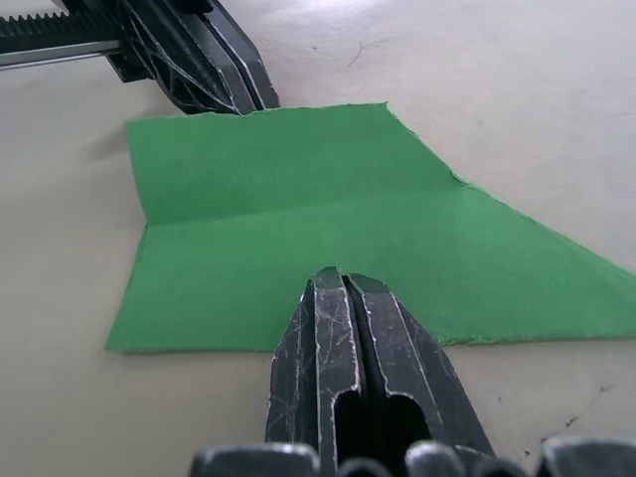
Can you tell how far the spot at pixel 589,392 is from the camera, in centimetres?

8.6 cm

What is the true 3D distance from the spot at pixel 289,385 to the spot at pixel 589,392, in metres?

0.071 m

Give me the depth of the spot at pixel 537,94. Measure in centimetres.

14.9 cm

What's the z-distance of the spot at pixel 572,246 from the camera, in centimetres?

10.5 cm

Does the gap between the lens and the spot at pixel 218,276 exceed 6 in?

no

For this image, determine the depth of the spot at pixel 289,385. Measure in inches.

2.4 in

